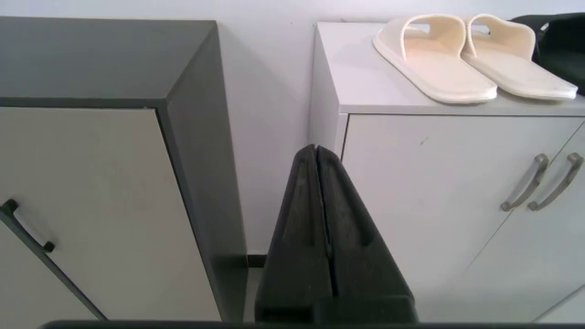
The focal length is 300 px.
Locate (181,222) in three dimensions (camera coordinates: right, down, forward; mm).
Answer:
(-168, 84, 454)

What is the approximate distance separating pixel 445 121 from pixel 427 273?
34.1 cm

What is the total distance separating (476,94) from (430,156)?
9.1 centimetres

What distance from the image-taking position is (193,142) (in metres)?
0.437

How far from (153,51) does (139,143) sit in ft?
0.496

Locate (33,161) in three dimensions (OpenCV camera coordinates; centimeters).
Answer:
(-32.5, -0.8, 37.2)

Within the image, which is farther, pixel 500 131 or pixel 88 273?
pixel 88 273

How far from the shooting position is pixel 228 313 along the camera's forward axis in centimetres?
65.5

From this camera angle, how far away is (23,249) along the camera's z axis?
1.566ft

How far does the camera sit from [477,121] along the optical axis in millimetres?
357

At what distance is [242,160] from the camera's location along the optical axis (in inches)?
29.08

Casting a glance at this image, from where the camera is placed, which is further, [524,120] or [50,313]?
[50,313]

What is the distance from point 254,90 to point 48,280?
52.5 cm

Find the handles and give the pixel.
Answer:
(534,185)

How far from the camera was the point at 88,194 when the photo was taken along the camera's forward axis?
1.345ft

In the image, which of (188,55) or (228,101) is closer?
(188,55)

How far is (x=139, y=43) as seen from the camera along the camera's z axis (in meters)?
0.442

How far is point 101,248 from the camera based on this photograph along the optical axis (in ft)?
1.595
